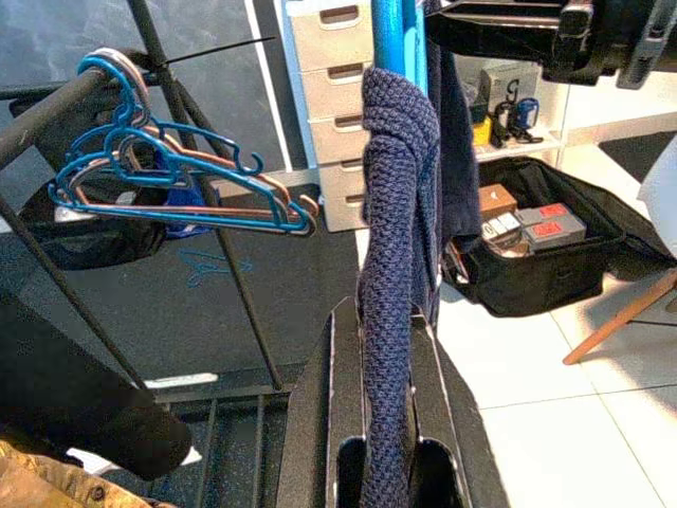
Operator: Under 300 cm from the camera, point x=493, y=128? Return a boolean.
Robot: True
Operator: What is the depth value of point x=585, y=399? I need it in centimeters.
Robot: 98.5 cm.
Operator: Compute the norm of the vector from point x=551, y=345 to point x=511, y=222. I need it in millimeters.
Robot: 367 mm.
